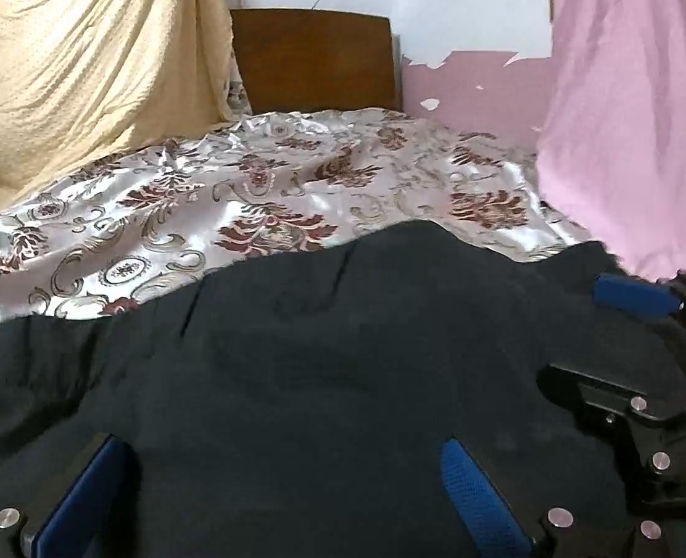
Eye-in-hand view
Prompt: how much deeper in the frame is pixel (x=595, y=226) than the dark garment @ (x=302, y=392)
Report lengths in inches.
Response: 18 inches

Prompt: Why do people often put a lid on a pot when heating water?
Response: A lid keeps heat and steam in, so the water boils sooner.

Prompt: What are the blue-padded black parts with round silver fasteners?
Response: Gripper fingers

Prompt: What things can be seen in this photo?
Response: There is a dark cloth, a patterned bed cover, a brown headboard or panel, cream and pink hanging fabrics, a wall, and gripper fingers with blue pads.

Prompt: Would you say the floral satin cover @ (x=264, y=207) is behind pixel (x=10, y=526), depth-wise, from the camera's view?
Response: yes

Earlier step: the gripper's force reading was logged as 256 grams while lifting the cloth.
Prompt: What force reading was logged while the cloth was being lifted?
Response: The logged force reading was 256 grams.

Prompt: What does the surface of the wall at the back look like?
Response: It is pink on the lower part and white above, with a ragged, peeling-looking edge between the two colours.

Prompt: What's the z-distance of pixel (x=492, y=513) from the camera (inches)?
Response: 3 inches

